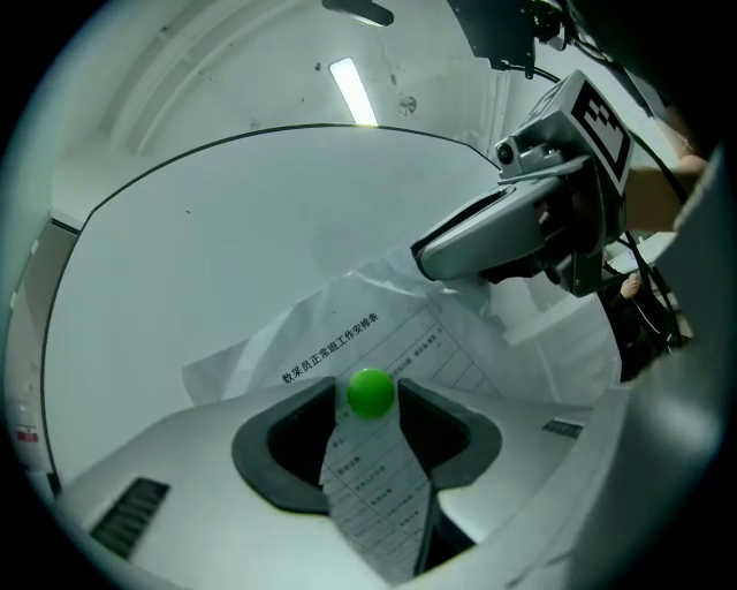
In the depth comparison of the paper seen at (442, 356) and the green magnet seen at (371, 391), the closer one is the green magnet.
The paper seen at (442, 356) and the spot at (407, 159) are 32.8 cm apart.
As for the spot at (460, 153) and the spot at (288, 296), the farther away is the spot at (460, 153).
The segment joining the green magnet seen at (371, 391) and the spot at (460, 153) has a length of 57.7 cm.
